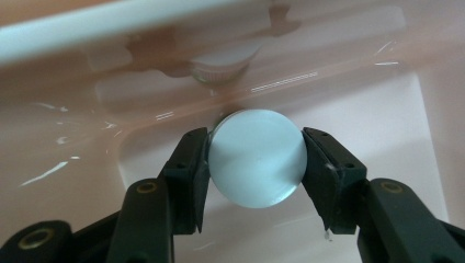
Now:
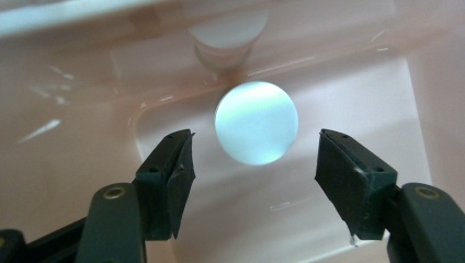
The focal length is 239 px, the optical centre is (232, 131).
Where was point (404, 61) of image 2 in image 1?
[414, 75]
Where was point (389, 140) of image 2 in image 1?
[399, 162]
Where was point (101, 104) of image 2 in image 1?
[81, 127]
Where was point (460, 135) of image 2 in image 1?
out of view
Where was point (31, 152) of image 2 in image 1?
[1, 181]
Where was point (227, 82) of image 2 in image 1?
[221, 101]
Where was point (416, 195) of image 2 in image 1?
on the gripper
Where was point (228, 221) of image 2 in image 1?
[223, 253]
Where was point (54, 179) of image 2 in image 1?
[28, 210]
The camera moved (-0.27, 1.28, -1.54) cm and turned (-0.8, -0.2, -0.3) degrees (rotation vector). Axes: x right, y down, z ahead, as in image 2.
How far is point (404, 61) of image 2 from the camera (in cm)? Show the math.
Same point in image 1: (414, 75)
Lens distortion: small
Corrected for the turn = (414, 75) rotated by (0.8, 0.2, 0.3) degrees = (416, 72)
Disparity in x = 416 − 404 = 12 px
Pixels from centre = 416 − 232 = 184 px
Depth = (focal length × move right − pixels from centre × move ahead) / disparity = (239 × (-0.27) − 184 × (-1.54)) / 12 = (-64.53 − (-283.36)) / 12 = 218.83 / 12 = 18.2 cm
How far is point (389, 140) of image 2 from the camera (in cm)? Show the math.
Same point in image 1: (399, 162)
Lens distortion: small
Corrected for the turn = (399, 162) rotated by (0.8, 0.2, 0.3) degrees = (400, 160)
Disparity in y = 160 − 140 = 20 px
Pixels from centre = 160 − 131 = 29 px
Depth = (focal length × move down − pixels from centre × move ahead) / disparity = (239 × 1.28 − 29 × (-1.54)) / 20 = (305.92 − (-44.66)) / 20 = 350.58 / 20 = 17.5 cm
